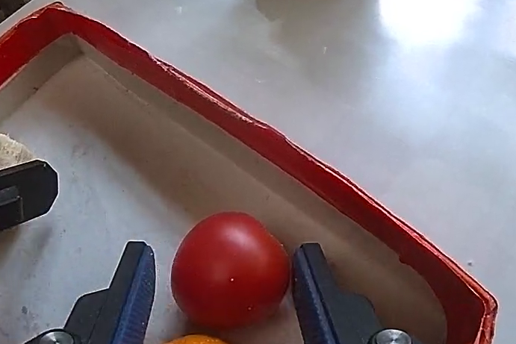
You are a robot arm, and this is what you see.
Would a ruler show the red tomato located at (230, 274) as wider than 7 cm?
(A) Yes (B) No
(B) No
